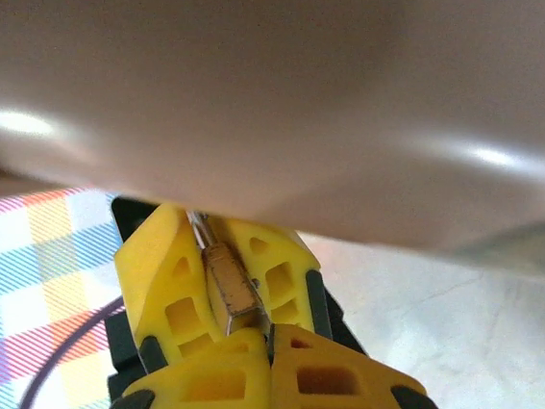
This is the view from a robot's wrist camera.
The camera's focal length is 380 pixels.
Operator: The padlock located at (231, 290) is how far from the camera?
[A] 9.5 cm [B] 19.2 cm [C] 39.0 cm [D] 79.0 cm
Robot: [A]
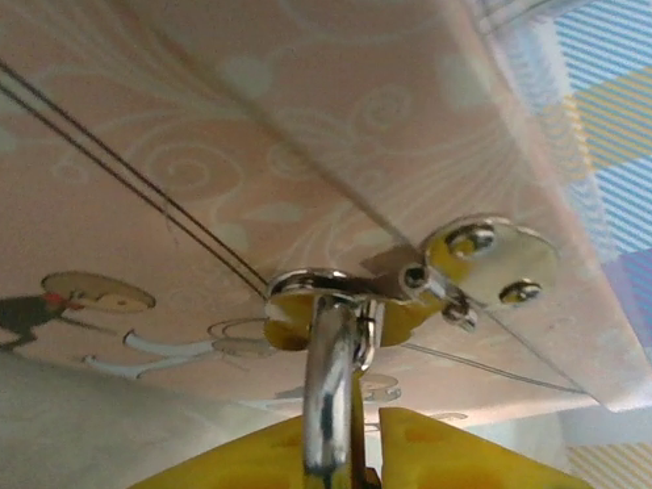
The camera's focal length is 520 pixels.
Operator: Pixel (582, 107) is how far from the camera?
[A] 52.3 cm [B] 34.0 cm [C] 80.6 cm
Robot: [A]
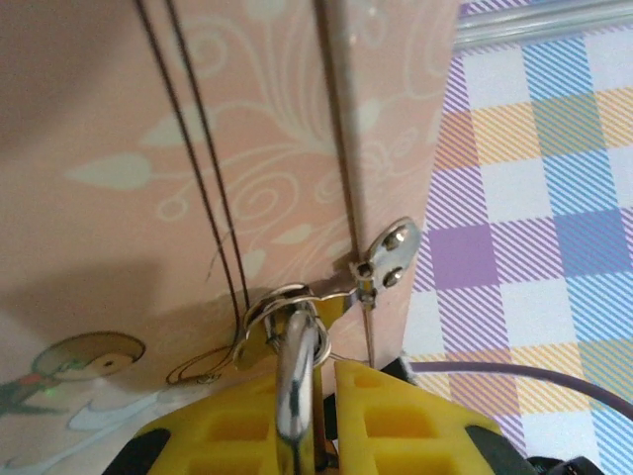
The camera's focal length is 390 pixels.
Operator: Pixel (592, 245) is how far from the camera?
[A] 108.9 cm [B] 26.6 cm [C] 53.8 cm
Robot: [C]
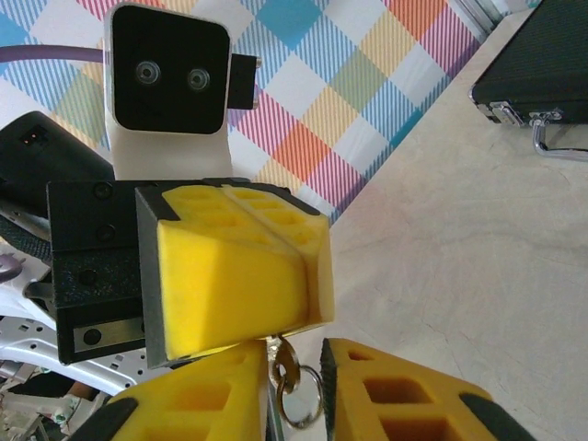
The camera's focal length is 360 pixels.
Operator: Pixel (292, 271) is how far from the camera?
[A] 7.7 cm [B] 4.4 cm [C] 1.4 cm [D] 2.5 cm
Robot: [A]
